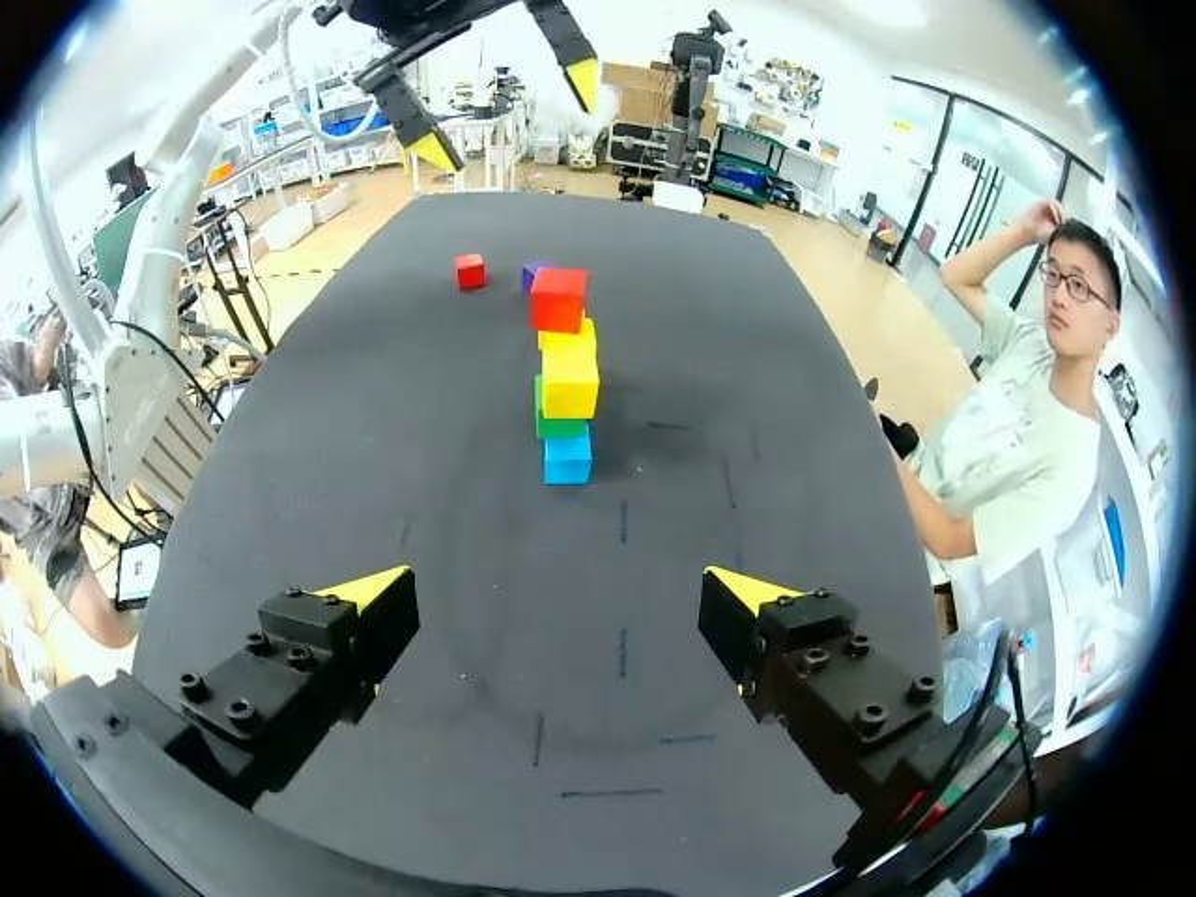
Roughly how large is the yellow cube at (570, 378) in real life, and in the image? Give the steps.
Actual size ≈ 4.0 cm
Endpoints: (570, 348), (570, 417)
Size in pixels = 417 − 348 = 69 px
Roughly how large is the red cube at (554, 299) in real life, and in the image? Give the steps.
Actual size ≈ 3.0 cm
Endpoints: (531, 298), (583, 301)
Size in pixels = √((583 − 531)² + (301 − 298)²) = 52 px
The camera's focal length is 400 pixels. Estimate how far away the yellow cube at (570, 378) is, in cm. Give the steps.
Depth = focal length × actual size / size in pixels = 400 × 4.0 / 69 = 23.2 cm
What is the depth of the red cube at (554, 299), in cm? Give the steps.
Depth = focal length × actual size / size in pixels = 400 × 3.0 / 52 = 23.1 cm
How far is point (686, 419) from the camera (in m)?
0.318
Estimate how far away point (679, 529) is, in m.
0.257
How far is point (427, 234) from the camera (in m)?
0.506
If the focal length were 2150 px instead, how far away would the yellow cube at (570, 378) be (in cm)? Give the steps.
Depth = focal length × actual size / size in pixels = 2150 × 4.0 / 69 = 124.6 cm
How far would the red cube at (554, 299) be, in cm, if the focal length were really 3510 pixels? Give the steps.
Depth = focal length × actual size / size in pixels = 3510 × 3.0 / 52 = 202.5 cm
